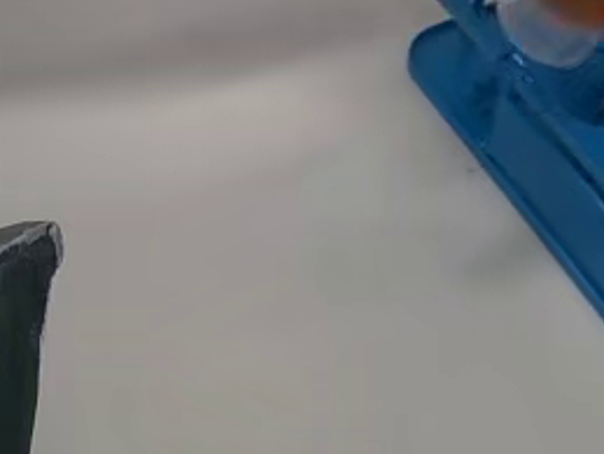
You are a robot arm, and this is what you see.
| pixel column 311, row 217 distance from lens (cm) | 27 |
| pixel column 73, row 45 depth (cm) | 30 |
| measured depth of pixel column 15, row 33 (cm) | 30 |
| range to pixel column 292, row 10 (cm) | 31 |
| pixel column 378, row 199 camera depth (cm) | 27 |
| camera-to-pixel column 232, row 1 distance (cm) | 31 |
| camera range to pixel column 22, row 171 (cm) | 27 |
